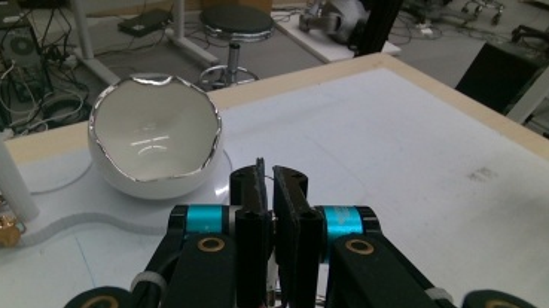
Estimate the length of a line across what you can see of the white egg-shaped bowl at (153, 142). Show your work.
Actual span ≈ 12.7 cm
Edges: (151, 72), (158, 199)
Apparent span = sqrt((158 - 151)^2 + (199 - 72)^2) = 127 px
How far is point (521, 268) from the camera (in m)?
0.356
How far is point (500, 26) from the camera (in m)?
3.184
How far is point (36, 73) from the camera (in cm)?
147.3
